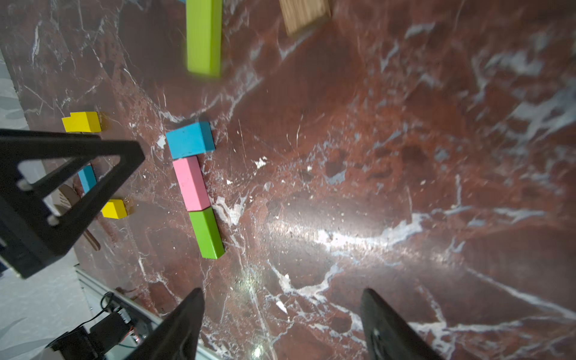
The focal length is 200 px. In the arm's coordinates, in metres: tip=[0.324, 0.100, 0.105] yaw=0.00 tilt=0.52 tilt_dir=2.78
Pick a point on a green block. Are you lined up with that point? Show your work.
Green block: at (202, 219)
Going straight down, the gripper lands at: (336, 212)
Gap right in the picture ≈ -0.153 m
Gap up in the picture ≈ -0.037 m
Picture right, in the arm's axes = (cos(yaw), sin(yaw)) = (cos(0.00), sin(0.00)) = (1.000, 0.000)
Picture up, in the arm's axes = (-sin(yaw), cos(yaw)) = (0.000, 1.000)
Move = gap right × picture right + gap up × picture up = -0.153 × (1.000, 0.000) + (-0.037) × (0.000, 1.000) = (-0.153, -0.037) m
Target = tip + move = (0.324, 0.100) + (-0.153, -0.037) = (0.171, 0.063) m
Distance to move = √((-0.153)² + (-0.037)²) = 0.157 m
Lined up (within 0.02 m)? 0.157 ≥ 0.02, so no
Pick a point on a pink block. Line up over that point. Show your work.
Pink block: at (189, 174)
Going straight down, the gripper lands at: (336, 212)
Gap right in the picture ≈ -0.168 m
Gap up in the picture ≈ 0.014 m
Picture right, in the arm's axes = (cos(yaw), sin(yaw)) = (cos(0.00), sin(0.00)) = (1.000, 0.000)
Picture up, in the arm's axes = (-sin(yaw), cos(yaw)) = (0.000, 1.000)
Move = gap right × picture right + gap up × picture up = -0.168 × (1.000, 0.000) + 0.014 × (0.000, 1.000) = (-0.168, 0.014) m
Target = tip + move = (0.324, 0.100) + (-0.168, 0.014) = (0.156, 0.114) m
Distance to move = √((-0.168)² + 0.014²) = 0.169 m
Lined up already (within 0.02 m)? 0.169 ≥ 0.02, so no
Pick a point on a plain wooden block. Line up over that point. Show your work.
Plain wooden block: at (295, 13)
Going straight down, the gripper lands at: (336, 212)
Gap right in the picture ≈ -0.035 m
Gap up in the picture ≈ 0.140 m
Picture right, in the arm's axes = (cos(yaw), sin(yaw)) = (cos(0.00), sin(0.00)) = (1.000, 0.000)
Picture up, in the arm's axes = (-sin(yaw), cos(yaw)) = (0.000, 1.000)
Move = gap right × picture right + gap up × picture up = -0.035 × (1.000, 0.000) + 0.140 × (0.000, 1.000) = (-0.035, 0.140) m
Target = tip + move = (0.324, 0.100) + (-0.035, 0.140) = (0.289, 0.240) m
Distance to move = √((-0.035)² + 0.140²) = 0.144 m
Lined up already (within 0.02 m)? 0.144 ≥ 0.02, so no
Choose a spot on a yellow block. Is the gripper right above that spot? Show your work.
Yellow block: at (115, 209)
Going straight down, the gripper lands at: (336, 212)
Gap right in the picture ≈ -0.380 m
Gap up in the picture ≈ -0.073 m
Picture right, in the arm's axes = (cos(yaw), sin(yaw)) = (cos(0.00), sin(0.00)) = (1.000, 0.000)
Picture up, in the arm's axes = (-sin(yaw), cos(yaw)) = (0.000, 1.000)
Move = gap right × picture right + gap up × picture up = -0.380 × (1.000, 0.000) + (-0.073) × (0.000, 1.000) = (-0.380, -0.073) m
Target = tip + move = (0.324, 0.100) + (-0.380, -0.073) = (-0.056, 0.027) m
Distance to move = √((-0.380)² + (-0.073)²) = 0.387 m
Lined up (within 0.02 m)? 0.387 ≥ 0.02, so no
